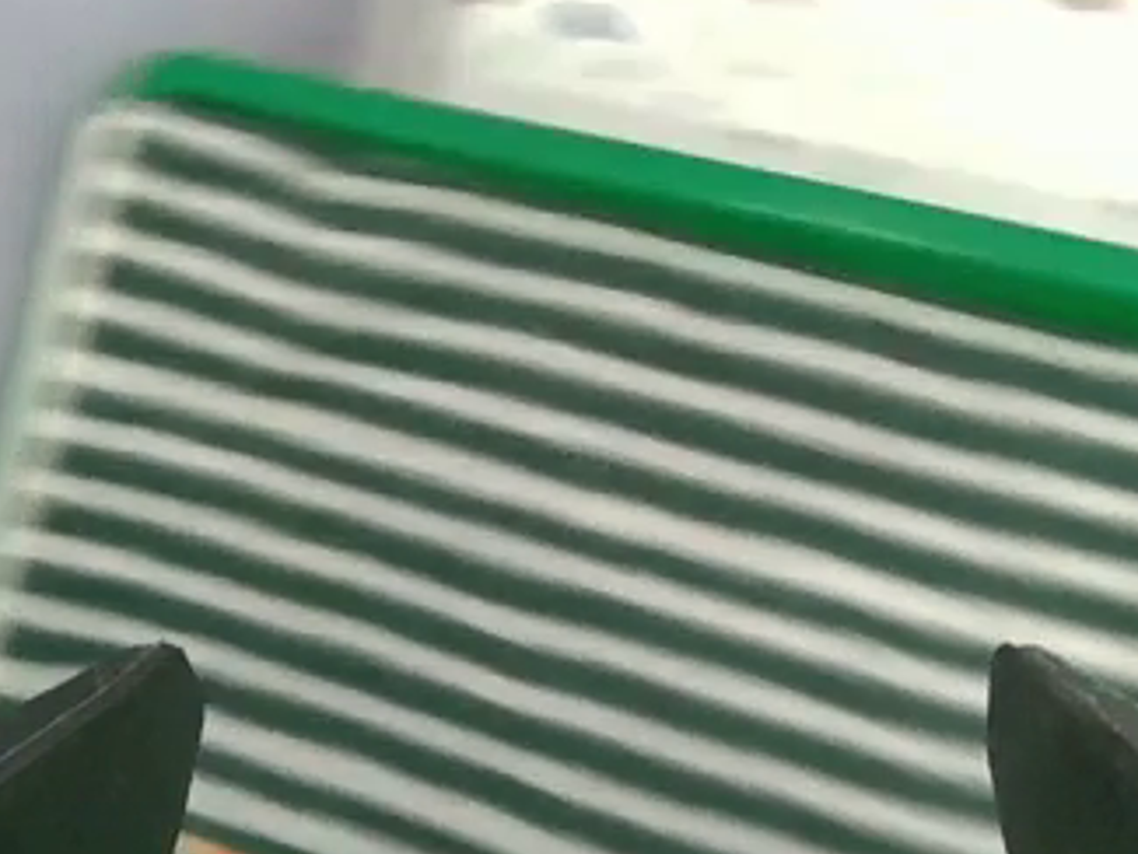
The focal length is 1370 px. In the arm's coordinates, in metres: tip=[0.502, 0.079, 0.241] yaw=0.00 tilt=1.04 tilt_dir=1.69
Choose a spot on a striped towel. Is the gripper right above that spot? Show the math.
Striped towel: pixel (593, 558)
Going straight down, the gripper lands at: (769, 691)
Gap right in the image ≈ -0.042 m
Gap up in the image ≈ 0.031 m
Image right, in the arm's axes = (cos(yaw), sin(yaw)) = (cos(0.00), sin(0.00)) = (1.000, 0.000)
Image up, in the arm's axes = (-sin(yaw), cos(yaw)) = (0.000, 1.000)
Move = gap right * image right + gap up * image up = -0.042 * (1.000, 0.000) + 0.031 * (0.000, 1.000) = (-0.042, 0.031) m
Target = tip + move = (0.502, 0.079) + (-0.042, 0.031) = (0.460, 0.110) m
Length of the move = sqrt((-0.042)^2 + 0.031^2) = 0.052 m
Lined up (within 0.02 m)? 0.052 >= 0.02, so no
